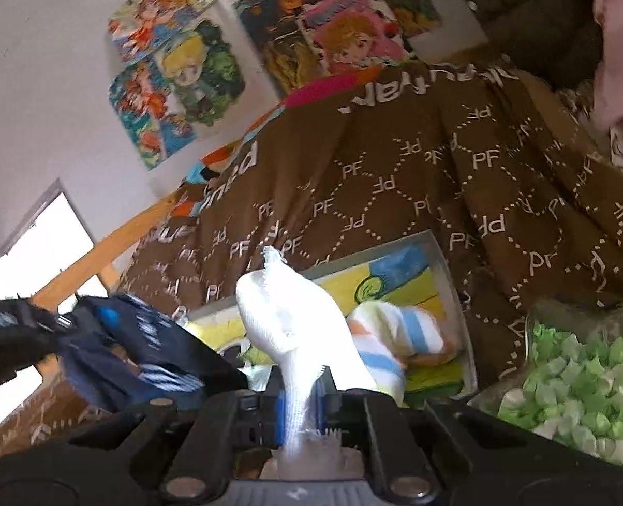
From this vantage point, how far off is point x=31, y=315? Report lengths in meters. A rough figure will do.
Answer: Looks like 0.15 metres.
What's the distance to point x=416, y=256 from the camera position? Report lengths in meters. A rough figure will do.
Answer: Point x=416, y=256 sits about 0.41 metres away.
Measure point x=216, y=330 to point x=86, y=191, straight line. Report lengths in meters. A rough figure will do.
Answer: They're about 1.27 metres apart.
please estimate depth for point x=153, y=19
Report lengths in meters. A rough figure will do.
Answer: Point x=153, y=19 sits about 1.02 metres away.
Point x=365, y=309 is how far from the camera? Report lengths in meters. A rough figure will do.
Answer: Roughly 0.27 metres from the viewpoint.
